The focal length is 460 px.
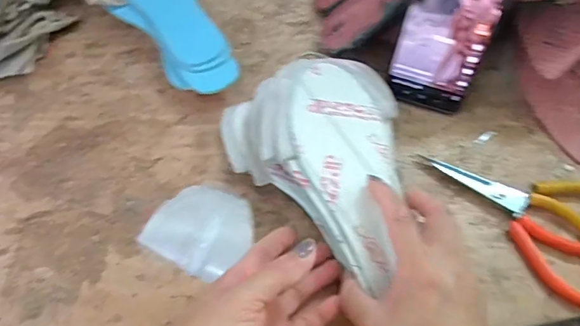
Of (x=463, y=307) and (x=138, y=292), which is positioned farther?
(x=138, y=292)

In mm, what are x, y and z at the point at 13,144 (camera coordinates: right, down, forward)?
(-259, -17, 434)

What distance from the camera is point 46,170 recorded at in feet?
1.384

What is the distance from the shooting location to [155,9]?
0.474m

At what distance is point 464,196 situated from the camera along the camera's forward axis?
1.338 ft

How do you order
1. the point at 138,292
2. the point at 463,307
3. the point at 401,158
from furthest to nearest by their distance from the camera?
the point at 401,158, the point at 138,292, the point at 463,307

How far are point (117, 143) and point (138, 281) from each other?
0.135 m

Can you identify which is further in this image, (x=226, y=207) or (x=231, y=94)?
(x=231, y=94)

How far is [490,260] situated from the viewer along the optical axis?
376mm

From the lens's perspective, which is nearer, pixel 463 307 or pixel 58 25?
pixel 463 307

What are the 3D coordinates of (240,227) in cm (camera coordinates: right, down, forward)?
(-4.0, 5.2, 37.1)

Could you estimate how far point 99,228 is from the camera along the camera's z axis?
15.56 inches

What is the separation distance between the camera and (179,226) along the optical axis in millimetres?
383

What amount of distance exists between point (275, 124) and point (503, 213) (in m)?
0.208

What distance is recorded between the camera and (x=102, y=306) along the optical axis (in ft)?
1.183

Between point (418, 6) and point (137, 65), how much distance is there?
28.7 cm

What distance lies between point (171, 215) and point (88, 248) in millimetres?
73

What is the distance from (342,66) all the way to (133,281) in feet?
0.831

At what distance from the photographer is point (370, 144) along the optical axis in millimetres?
375

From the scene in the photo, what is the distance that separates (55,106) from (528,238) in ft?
1.475

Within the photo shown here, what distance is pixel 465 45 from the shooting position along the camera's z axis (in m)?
0.409

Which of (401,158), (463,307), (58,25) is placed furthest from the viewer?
(58,25)

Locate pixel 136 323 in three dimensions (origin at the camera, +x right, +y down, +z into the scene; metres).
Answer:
(-0.118, 0.123, 0.355)
